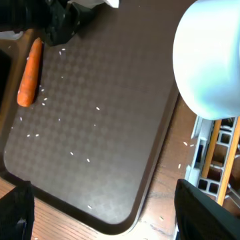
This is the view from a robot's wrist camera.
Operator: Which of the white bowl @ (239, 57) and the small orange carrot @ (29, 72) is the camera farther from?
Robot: small orange carrot
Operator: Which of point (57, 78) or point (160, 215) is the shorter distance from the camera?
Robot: point (160, 215)
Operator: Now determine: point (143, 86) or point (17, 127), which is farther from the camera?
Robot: point (17, 127)
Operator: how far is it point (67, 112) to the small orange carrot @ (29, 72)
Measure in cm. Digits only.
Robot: 10.7
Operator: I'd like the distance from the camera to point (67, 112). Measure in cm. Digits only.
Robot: 38.1
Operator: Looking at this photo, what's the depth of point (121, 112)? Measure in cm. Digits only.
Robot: 35.2
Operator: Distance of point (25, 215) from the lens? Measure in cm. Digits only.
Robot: 8.3
